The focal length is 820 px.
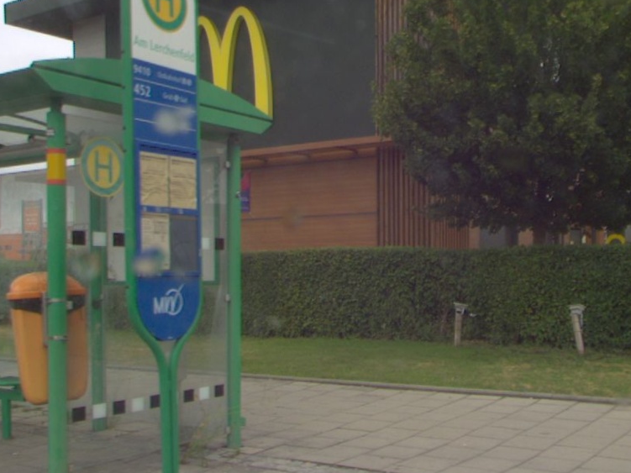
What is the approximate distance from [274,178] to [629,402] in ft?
51.7

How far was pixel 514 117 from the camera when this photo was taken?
35.1 feet

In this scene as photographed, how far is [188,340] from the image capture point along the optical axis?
181 inches

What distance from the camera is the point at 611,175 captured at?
1039 cm

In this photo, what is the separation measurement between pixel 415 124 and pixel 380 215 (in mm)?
9177

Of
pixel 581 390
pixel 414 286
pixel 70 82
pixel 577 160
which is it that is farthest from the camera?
pixel 414 286

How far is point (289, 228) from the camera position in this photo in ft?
70.9

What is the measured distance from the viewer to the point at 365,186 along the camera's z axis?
20215 millimetres

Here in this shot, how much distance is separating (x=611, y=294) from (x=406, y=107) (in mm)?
3598

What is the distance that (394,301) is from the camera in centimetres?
1263

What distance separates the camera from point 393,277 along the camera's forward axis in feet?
41.3

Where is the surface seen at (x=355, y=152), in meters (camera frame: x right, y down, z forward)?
(1.02, -1.97, 20.38)

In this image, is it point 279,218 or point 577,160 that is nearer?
point 577,160

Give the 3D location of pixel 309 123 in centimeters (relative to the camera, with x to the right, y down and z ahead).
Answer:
(-11, -275, 2128)

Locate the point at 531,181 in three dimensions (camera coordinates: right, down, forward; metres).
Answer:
(2.97, -0.72, 11.17)

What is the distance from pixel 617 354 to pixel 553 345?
96cm

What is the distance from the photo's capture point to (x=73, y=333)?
493 cm

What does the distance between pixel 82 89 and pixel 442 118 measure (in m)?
6.86

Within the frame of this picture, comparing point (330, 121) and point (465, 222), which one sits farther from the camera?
point (330, 121)

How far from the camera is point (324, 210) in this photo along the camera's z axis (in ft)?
68.7

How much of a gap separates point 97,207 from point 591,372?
5.32 metres

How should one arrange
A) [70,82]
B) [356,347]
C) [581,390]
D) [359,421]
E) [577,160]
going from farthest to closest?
[356,347] → [577,160] → [581,390] → [359,421] → [70,82]

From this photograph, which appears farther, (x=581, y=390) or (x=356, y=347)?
(x=356, y=347)
